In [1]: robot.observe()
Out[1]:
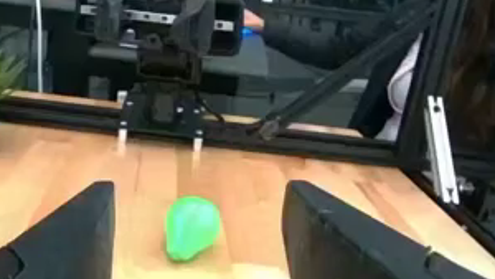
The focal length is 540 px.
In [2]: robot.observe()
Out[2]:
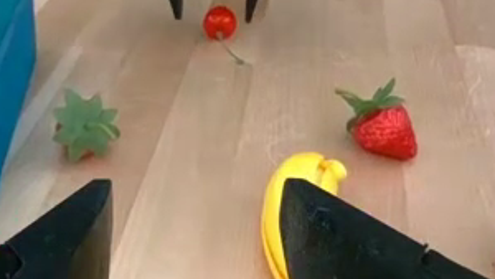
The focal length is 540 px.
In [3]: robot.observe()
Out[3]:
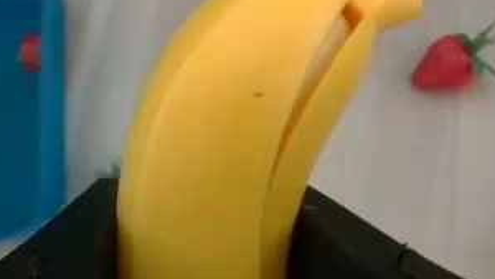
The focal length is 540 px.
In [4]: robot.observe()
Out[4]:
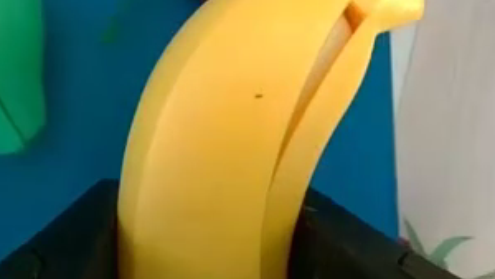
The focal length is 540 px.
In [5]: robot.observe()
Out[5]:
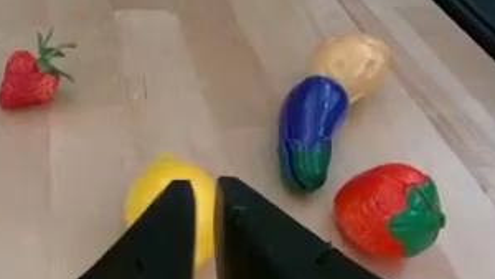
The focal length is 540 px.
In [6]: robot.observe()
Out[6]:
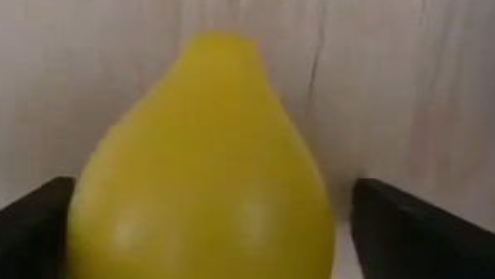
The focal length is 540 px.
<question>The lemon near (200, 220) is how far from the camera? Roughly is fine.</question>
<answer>8 cm</answer>
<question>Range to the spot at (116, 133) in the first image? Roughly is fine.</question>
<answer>75 cm</answer>
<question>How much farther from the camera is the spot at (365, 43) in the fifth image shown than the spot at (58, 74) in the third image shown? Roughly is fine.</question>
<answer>5 cm</answer>
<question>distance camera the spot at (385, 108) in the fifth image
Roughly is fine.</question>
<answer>36 cm</answer>
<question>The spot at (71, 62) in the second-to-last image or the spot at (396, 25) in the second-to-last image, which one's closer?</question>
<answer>the spot at (71, 62) in the second-to-last image</answer>
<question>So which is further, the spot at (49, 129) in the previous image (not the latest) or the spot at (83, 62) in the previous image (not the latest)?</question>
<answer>the spot at (83, 62) in the previous image (not the latest)</answer>
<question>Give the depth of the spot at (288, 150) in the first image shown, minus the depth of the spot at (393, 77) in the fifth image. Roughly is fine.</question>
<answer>40 cm</answer>
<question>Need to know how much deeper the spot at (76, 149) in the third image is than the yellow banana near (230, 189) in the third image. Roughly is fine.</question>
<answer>24 cm</answer>
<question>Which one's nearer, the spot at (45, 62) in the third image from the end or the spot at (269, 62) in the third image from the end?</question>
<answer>the spot at (269, 62) in the third image from the end</answer>
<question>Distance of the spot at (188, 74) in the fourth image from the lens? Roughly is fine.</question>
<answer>7 cm</answer>
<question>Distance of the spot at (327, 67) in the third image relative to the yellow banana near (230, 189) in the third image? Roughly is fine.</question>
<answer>2 cm</answer>
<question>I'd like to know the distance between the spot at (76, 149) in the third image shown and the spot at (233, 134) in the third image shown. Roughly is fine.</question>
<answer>26 cm</answer>
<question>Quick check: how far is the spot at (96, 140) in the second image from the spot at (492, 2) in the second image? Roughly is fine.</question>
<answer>36 cm</answer>
